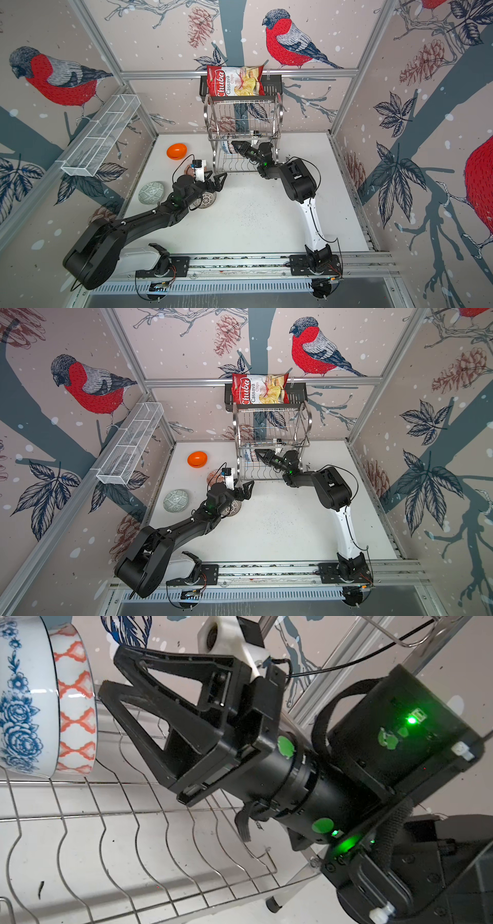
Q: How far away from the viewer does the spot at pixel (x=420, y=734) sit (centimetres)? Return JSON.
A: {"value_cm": 23.3}
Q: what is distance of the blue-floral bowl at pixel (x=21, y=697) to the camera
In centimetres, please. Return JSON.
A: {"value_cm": 19.2}
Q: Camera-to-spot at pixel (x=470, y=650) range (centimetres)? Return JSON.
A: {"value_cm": 70.2}
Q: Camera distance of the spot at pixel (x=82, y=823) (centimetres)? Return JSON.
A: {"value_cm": 30.8}
